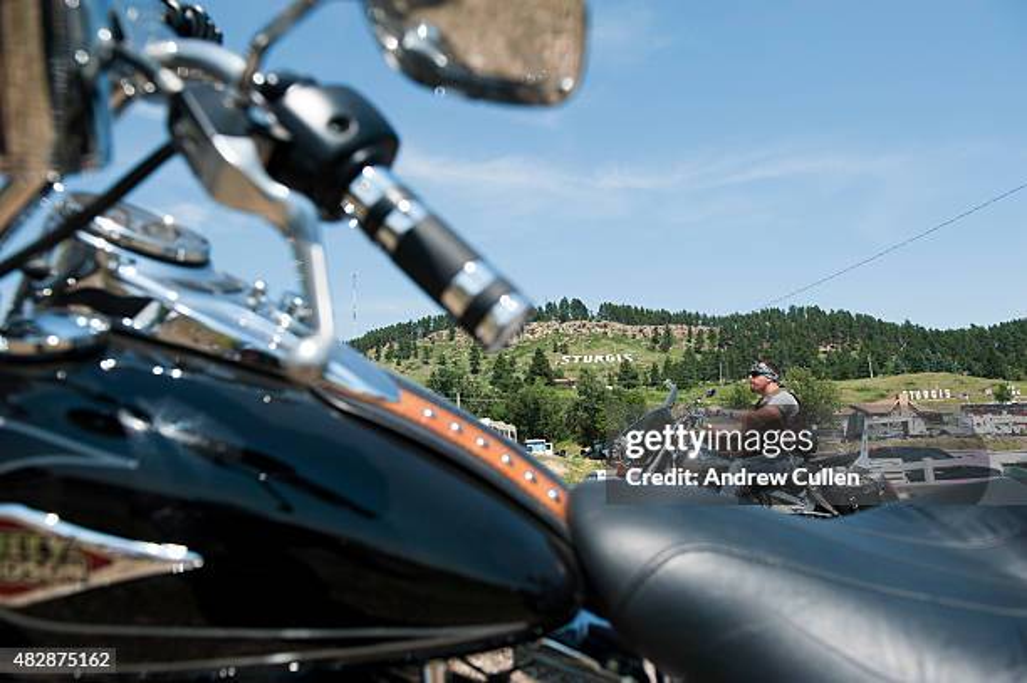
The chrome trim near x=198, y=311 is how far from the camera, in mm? 824 millimetres
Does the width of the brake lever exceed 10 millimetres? yes
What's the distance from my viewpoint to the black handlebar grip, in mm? 745 millimetres
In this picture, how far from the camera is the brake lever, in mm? 734 millimetres
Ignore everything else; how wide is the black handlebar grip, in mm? 33 millimetres
